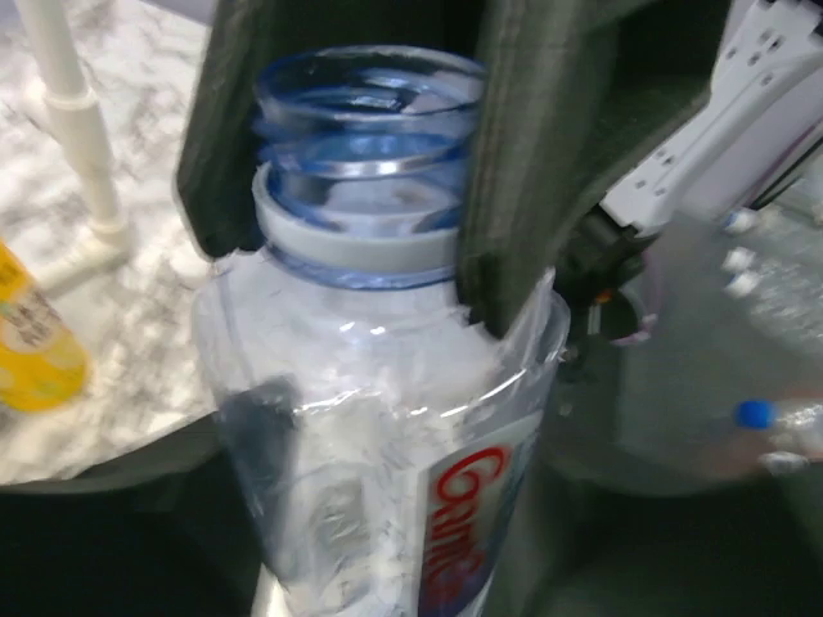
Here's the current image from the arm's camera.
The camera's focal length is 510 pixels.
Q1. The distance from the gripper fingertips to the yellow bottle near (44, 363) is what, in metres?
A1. 0.332

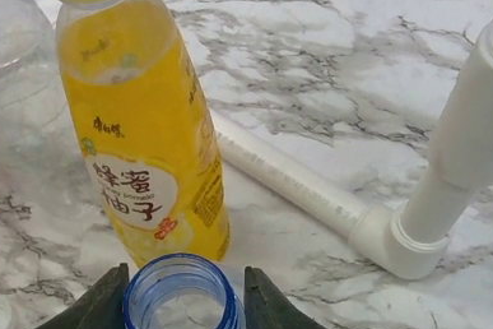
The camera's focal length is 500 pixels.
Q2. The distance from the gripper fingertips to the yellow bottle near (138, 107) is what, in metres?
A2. 0.076

